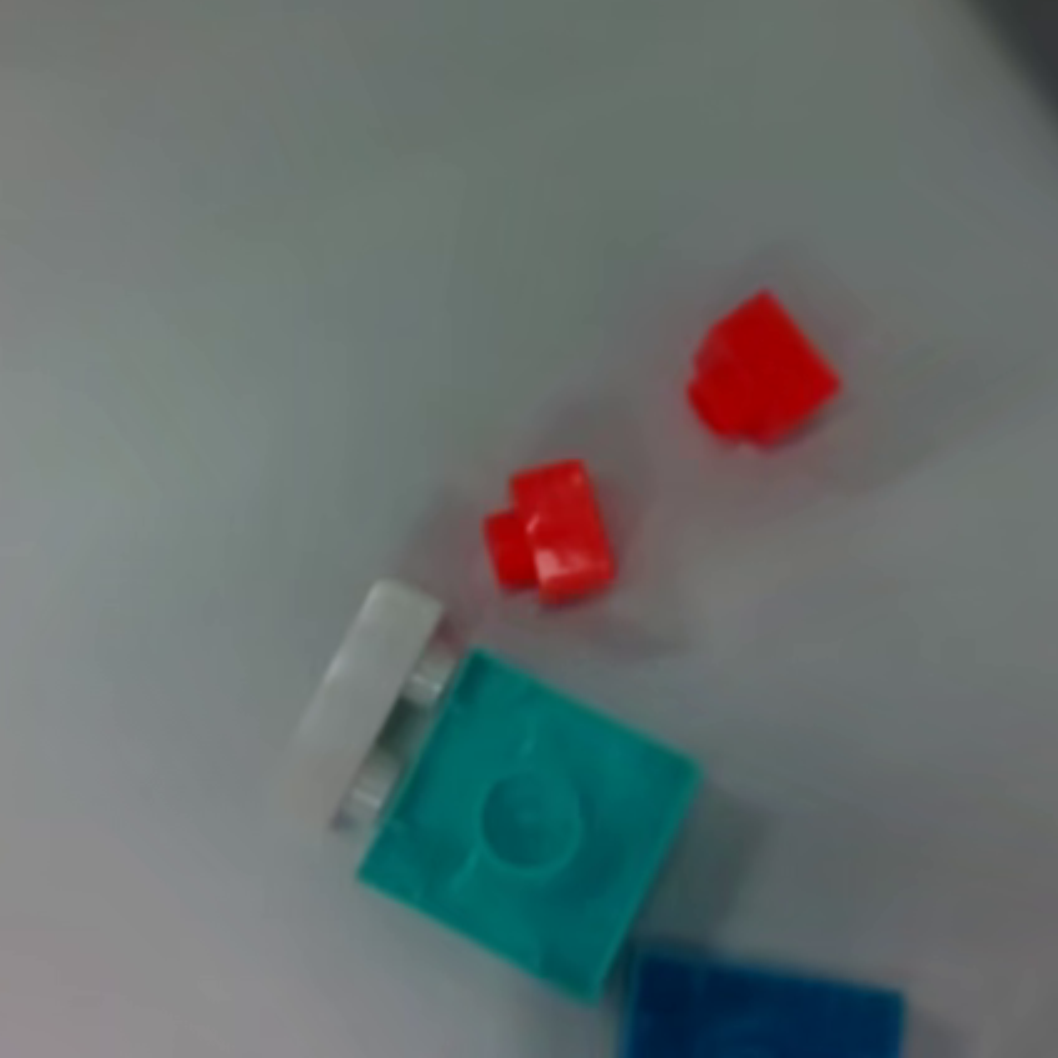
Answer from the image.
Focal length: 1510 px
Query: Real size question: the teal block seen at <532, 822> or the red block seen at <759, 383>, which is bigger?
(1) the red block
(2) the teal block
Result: 2
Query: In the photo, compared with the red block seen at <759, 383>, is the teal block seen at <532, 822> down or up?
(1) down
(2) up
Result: 1
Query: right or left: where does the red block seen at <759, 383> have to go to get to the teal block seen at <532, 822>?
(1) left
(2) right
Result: 1
